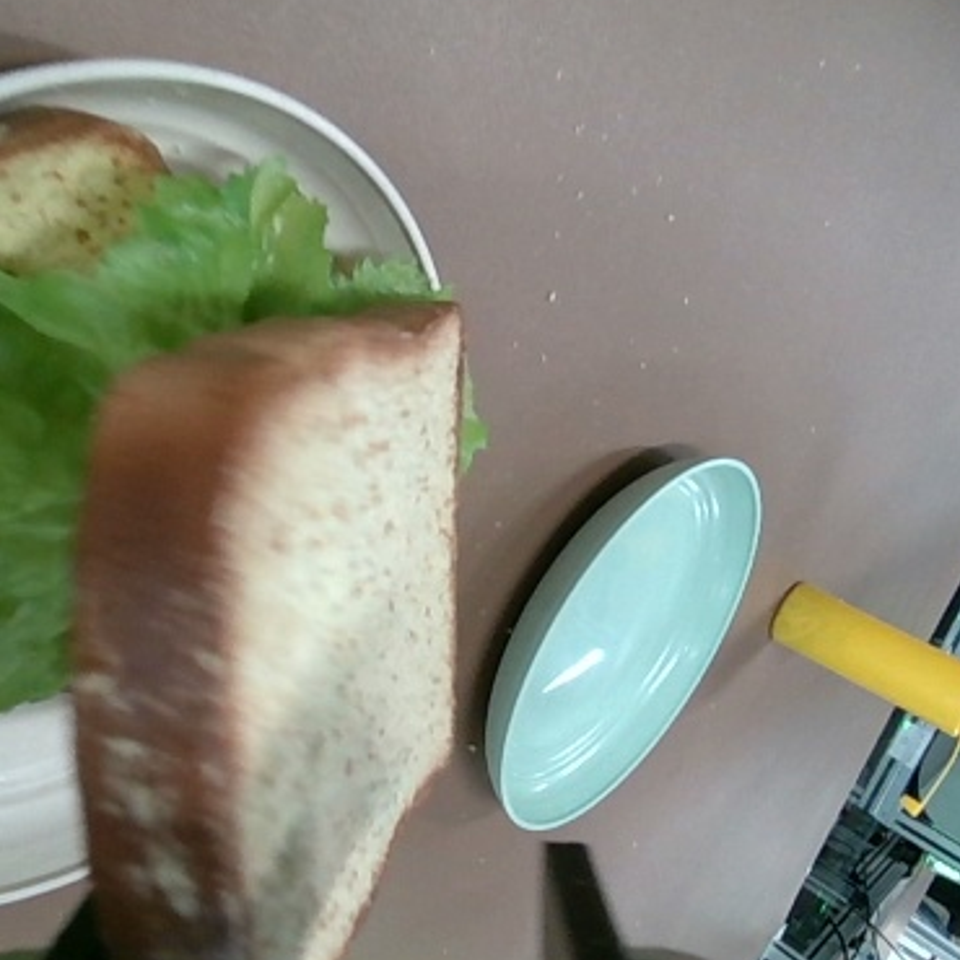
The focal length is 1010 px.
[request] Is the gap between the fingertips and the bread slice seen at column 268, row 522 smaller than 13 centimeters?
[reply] Yes.
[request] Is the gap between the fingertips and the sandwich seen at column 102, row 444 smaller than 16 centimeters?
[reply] Yes.
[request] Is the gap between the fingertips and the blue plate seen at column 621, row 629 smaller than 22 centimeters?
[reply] No.
